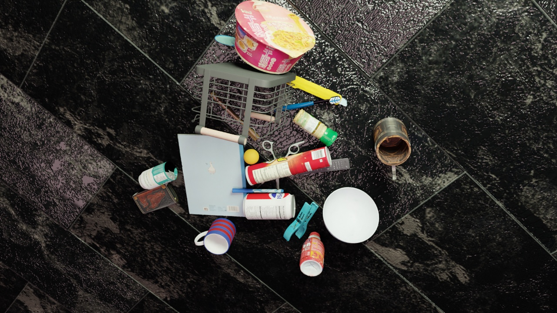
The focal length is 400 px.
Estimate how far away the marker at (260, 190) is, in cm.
109.4
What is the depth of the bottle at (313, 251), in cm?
107.8
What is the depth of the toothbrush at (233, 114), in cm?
101.7
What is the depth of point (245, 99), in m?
0.809
